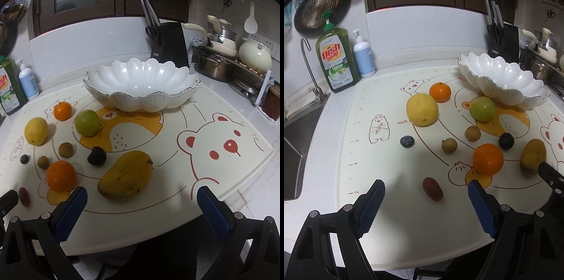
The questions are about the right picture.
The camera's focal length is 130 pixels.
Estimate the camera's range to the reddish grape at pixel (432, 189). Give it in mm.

152 millimetres

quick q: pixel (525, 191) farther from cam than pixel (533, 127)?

no

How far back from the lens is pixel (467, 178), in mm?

172 millimetres

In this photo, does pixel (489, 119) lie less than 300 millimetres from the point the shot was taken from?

yes

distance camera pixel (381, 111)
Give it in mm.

273 millimetres

